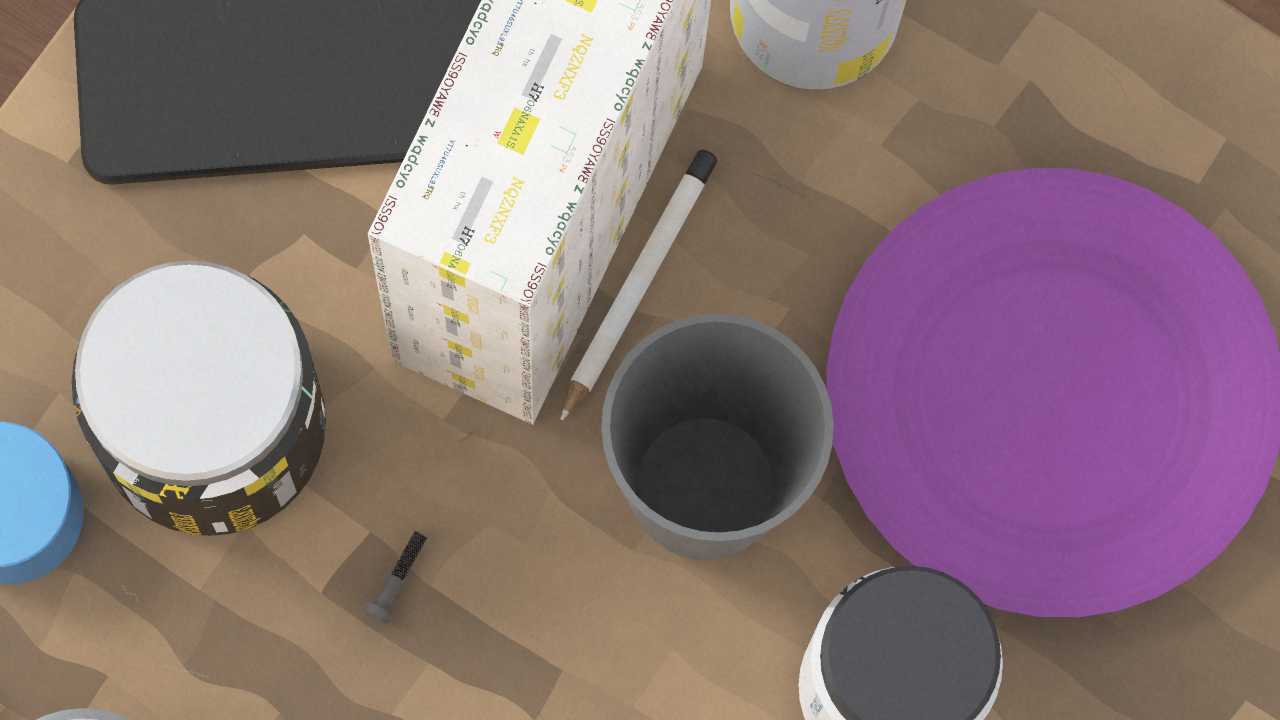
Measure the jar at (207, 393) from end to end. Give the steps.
Actual size ≈ 8.5 cm
Opposite edges: (93, 451), (307, 344)
Size in the image = √((307 - 93)² + (451 - 344)²) = 239 px
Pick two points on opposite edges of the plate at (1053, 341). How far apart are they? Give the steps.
Actual size ≈ 17.2 cm
Opposite edges: (1053, 168), (1053, 616)
Size in the image = 616 - 168 = 448 px
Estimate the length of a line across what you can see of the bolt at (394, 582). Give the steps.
Actual size ≈ 3.6 cm
Opposite edges: (374, 618), (423, 535)
Size in the image = √((423 - 374)² + (618 - 535)²) = 96 px
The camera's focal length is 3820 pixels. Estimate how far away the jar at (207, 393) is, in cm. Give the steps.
Distance from the camera = focal length × actual size / size in the image = 3820 × 8.5 / 239 = 135.9 cm
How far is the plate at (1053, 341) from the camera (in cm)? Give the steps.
Distance from the camera = focal length × actual size / size in the image = 3820 × 17.2 / 448 = 146.7 cm
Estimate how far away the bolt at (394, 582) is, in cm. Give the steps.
Distance from the camera = focal length × actual size / size in the image = 3820 × 3.6 / 96 = 143.2 cm
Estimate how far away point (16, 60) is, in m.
2.111
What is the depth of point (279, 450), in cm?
135.7
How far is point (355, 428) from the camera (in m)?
1.445
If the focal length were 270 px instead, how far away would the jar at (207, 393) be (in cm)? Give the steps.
Distance from the camera = focal length × actual size / size in the image = 270 × 8.5 / 239 = 9.6 cm
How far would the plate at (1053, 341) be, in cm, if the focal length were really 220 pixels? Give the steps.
Distance from the camera = focal length × actual size / size in the image = 220 × 17.2 / 448 = 8.4 cm
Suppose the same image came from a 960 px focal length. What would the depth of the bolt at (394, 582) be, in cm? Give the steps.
Distance from the camera = focal length × actual size / size in the image = 960 × 3.6 / 96 = 36.0 cm
